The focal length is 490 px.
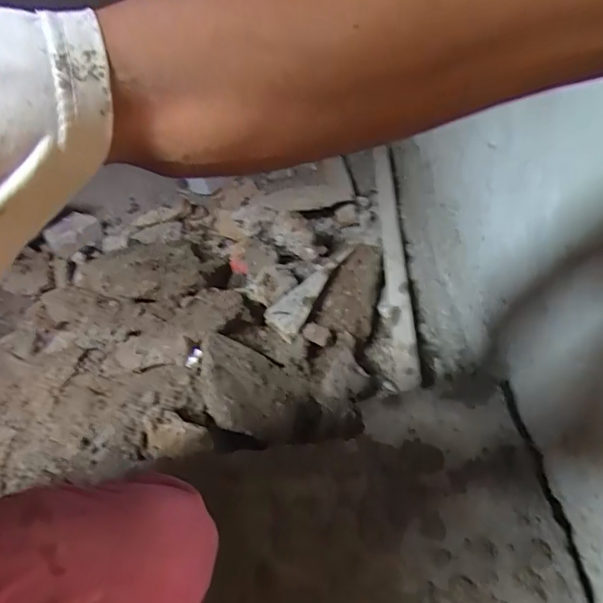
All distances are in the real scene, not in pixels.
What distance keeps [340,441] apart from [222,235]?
0.905m

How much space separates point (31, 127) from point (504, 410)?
2.135 ft

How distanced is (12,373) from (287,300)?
0.546 metres

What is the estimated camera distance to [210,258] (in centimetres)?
128.5

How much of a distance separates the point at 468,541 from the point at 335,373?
16.31 inches

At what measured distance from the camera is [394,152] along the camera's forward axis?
1602 millimetres

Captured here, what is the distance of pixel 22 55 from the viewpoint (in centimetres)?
17.6

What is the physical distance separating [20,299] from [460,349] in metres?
1.052

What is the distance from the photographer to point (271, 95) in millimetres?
190

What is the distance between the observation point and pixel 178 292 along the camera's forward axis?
1.063 meters

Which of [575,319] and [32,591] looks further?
[575,319]

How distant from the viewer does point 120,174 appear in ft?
5.768

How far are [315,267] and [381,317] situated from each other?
0.202 meters

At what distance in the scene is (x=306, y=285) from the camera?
3.547 feet

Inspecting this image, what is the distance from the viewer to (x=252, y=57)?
0.184 meters

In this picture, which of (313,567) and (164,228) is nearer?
(313,567)

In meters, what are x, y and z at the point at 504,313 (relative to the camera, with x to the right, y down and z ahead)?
(0.285, 0.018, 0.691)

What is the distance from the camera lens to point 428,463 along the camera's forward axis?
63.4cm

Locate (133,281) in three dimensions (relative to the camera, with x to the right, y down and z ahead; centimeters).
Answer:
(-35.8, -4.2, 105.0)

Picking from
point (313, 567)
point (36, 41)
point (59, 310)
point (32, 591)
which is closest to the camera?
point (36, 41)

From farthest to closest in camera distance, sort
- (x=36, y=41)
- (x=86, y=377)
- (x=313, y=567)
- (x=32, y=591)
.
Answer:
(x=86, y=377) → (x=313, y=567) → (x=32, y=591) → (x=36, y=41)

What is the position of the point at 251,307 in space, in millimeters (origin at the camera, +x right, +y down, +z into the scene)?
(-113, 14, 1106)

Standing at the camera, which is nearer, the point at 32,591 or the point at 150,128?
the point at 150,128
